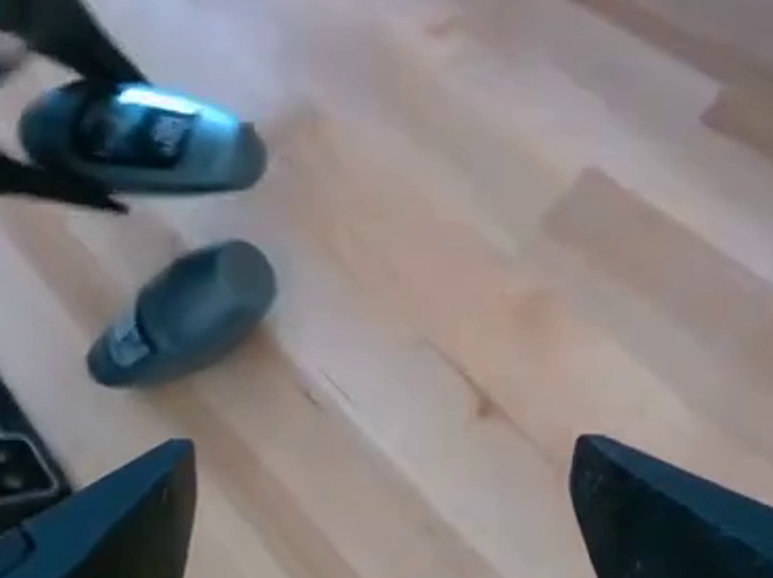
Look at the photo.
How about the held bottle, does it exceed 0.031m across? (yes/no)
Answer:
Yes
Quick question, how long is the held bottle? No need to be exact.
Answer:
0.09m
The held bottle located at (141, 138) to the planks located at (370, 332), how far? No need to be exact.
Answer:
0.12m
